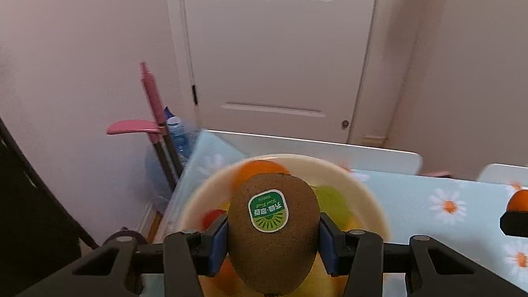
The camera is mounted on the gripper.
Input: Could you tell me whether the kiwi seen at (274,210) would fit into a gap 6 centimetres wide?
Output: yes
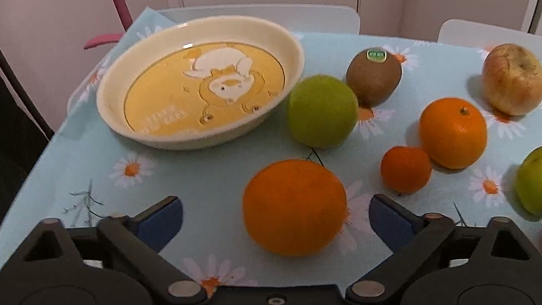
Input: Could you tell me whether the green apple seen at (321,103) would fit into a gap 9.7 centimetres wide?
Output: yes
